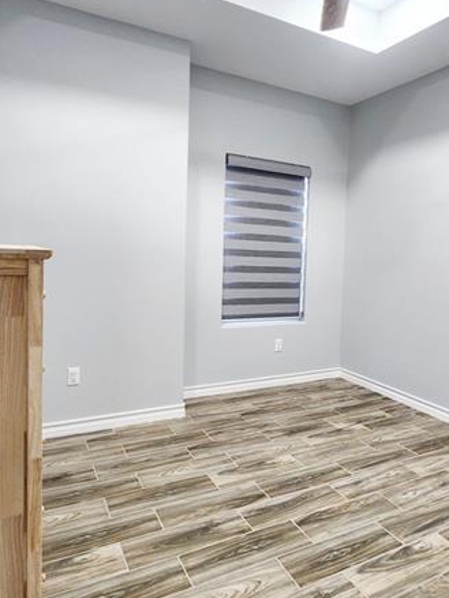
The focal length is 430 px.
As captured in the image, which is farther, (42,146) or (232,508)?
(42,146)

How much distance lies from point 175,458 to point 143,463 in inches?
7.1

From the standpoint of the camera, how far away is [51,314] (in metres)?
2.83

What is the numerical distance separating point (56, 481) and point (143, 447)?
539mm

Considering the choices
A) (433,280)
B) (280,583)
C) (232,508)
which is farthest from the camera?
(433,280)

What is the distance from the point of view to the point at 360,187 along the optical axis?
3.96 meters

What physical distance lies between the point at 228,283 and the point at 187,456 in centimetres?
158

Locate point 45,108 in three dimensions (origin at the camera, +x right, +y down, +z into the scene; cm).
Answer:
(-108, -118, 272)

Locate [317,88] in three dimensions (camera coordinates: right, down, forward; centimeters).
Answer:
(83, -187, 367)

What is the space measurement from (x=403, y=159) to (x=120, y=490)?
3.21m

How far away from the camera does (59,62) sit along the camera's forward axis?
272 cm

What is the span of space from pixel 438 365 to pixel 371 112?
235 cm

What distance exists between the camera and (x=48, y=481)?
7.71ft

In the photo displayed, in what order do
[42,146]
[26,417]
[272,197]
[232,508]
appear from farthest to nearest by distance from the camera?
[272,197]
[42,146]
[232,508]
[26,417]

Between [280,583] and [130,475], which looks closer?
[280,583]

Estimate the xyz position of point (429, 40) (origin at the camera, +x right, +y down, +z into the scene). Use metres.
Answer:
(1.38, -1.74, 2.71)

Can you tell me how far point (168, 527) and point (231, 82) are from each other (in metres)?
3.24

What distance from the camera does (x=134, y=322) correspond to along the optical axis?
3045 mm

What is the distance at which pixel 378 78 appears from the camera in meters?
3.38

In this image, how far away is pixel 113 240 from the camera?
116 inches

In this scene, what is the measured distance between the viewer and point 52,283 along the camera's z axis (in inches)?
112

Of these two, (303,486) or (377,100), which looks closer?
(303,486)

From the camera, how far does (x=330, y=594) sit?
1527 mm
